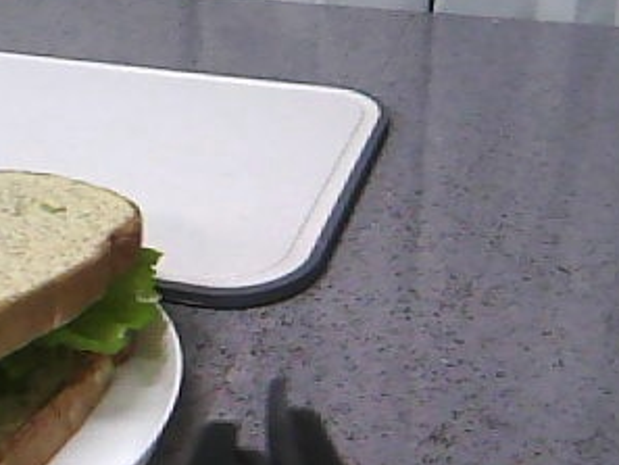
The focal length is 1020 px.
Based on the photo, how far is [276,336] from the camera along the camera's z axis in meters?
0.424

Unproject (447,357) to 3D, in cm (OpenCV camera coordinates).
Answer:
(5.5, 5.0, 41.5)

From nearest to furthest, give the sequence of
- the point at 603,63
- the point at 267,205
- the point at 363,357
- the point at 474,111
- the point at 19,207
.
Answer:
the point at 19,207 < the point at 363,357 < the point at 267,205 < the point at 474,111 < the point at 603,63

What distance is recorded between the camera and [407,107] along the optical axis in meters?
0.635

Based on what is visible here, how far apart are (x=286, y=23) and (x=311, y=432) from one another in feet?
2.249

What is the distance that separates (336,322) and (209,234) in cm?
8.4

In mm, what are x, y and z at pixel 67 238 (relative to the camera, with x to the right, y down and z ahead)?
(-86, 2, 361)

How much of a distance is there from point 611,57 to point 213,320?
408mm

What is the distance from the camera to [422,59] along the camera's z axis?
0.708m

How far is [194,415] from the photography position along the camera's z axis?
37.8cm

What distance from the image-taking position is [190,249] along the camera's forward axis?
46.8cm

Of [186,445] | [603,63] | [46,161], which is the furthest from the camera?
[603,63]

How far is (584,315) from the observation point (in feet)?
1.456

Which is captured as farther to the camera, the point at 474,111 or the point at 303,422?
the point at 474,111

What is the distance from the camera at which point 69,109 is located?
0.606 meters

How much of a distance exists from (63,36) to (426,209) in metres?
0.350

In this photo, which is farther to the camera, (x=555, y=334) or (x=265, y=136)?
(x=265, y=136)

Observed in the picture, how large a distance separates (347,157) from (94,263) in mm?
231

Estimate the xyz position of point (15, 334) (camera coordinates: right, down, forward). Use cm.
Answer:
(-9.4, 3.3, 32.4)

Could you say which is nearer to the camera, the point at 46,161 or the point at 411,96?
the point at 46,161

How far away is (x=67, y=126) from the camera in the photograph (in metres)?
0.586

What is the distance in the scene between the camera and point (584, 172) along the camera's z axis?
56.3 cm

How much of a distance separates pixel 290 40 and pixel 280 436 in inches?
25.57
